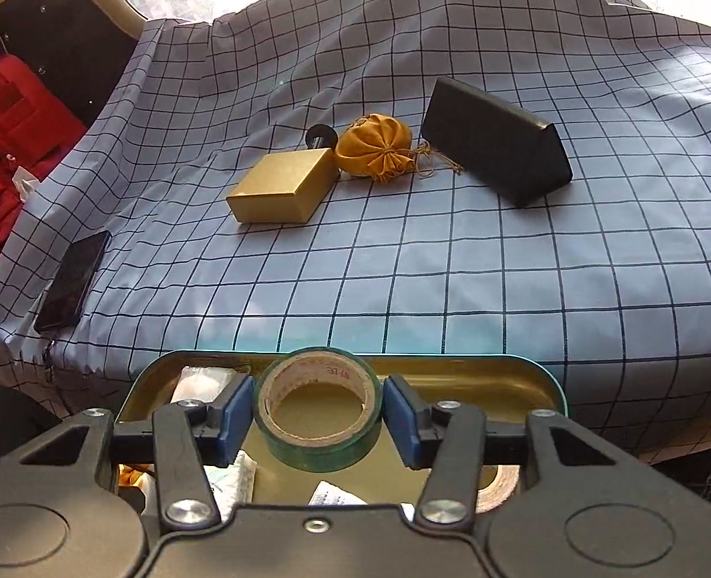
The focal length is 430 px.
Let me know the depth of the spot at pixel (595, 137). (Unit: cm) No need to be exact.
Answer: 38 cm
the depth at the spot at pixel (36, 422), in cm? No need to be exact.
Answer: 30 cm
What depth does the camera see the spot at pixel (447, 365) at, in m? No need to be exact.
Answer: 0.26 m
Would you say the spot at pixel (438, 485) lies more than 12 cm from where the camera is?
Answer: no
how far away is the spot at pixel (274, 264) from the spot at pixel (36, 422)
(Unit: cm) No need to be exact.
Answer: 27 cm
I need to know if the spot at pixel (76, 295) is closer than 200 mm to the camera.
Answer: no
